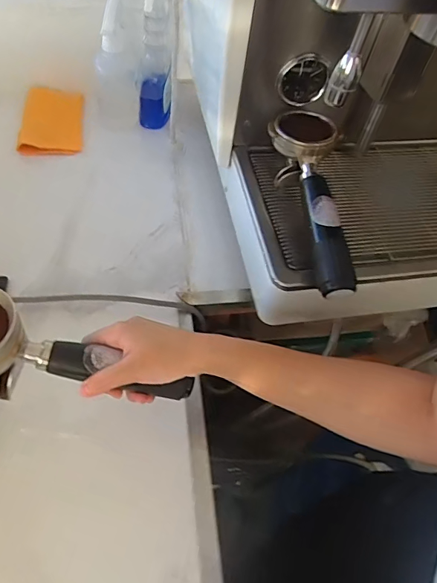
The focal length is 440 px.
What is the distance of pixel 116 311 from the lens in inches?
20.54

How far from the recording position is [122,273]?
1.792 ft

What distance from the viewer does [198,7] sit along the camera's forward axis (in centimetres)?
56.2

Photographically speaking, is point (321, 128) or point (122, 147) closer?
point (321, 128)

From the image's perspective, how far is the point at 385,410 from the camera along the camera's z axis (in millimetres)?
364

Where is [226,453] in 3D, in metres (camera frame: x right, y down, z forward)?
(0.011, 0.276, 0.811)

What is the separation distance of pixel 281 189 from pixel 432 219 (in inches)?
6.88

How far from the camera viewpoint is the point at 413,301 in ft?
1.631

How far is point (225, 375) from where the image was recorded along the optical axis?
1.250 ft

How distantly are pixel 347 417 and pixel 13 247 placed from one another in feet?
1.401

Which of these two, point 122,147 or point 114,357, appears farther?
point 122,147

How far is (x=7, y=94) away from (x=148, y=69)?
276 millimetres

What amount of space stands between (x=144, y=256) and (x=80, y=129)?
25.3 cm

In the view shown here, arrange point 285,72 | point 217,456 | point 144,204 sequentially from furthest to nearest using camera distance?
point 217,456 → point 144,204 → point 285,72

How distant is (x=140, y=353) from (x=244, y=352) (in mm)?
87

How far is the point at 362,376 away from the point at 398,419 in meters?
0.039

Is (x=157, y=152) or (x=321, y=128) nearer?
(x=321, y=128)

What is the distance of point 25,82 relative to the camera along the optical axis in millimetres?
696

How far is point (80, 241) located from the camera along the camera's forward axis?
56.7 cm

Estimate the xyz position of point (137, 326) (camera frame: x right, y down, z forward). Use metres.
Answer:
(-0.071, 0.029, 0.388)

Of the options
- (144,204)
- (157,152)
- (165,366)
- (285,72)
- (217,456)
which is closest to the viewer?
(165,366)

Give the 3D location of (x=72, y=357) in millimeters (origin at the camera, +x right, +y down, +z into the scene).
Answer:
(-126, 54, 381)

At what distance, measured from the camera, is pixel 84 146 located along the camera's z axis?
64.6 centimetres
